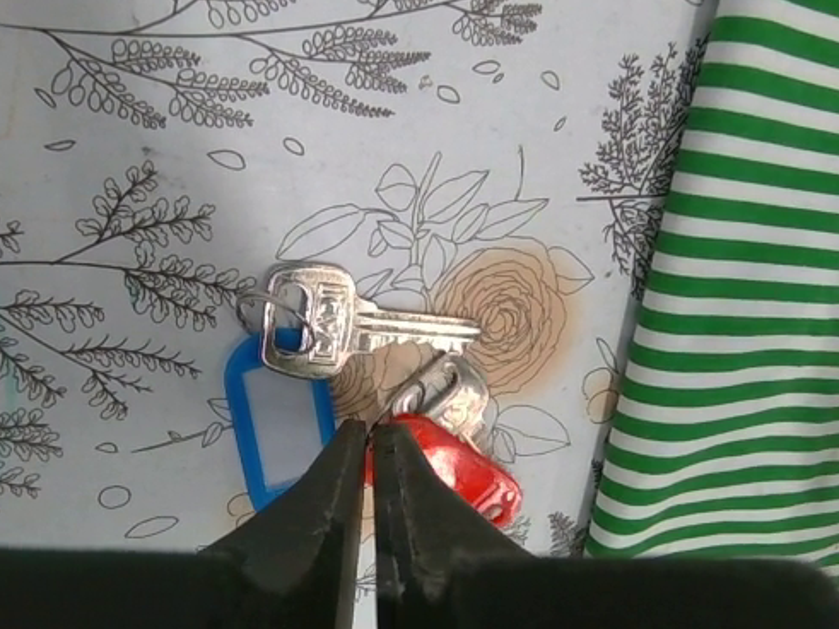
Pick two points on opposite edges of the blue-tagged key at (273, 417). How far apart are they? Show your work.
True size ≈ 2.2 cm
Edge pixels: (234, 427), (331, 405)
Size in pixels = √((331 − 234)² + (427 − 405)²) = 99 px
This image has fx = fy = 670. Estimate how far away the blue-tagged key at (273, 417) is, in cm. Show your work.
Distance = focal length × true size ÷ size in pixels = 670 × 2.2 ÷ 99 = 14.9 cm
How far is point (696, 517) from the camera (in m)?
0.20
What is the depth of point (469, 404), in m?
0.16
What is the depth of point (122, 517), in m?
0.14
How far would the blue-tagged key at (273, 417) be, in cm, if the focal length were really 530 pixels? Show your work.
Distance = focal length × true size ÷ size in pixels = 530 × 2.2 ÷ 99 = 11.8 cm
